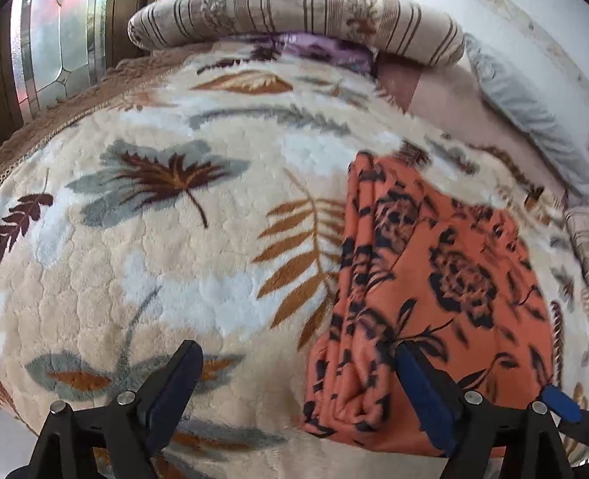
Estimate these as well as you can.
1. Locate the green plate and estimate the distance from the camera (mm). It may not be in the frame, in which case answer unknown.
unknown
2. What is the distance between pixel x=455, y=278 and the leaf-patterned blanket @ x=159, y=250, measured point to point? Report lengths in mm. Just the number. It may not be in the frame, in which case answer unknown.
210
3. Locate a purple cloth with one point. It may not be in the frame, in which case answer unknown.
x=319, y=47
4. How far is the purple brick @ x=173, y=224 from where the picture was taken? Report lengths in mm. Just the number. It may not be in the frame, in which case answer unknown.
unknown
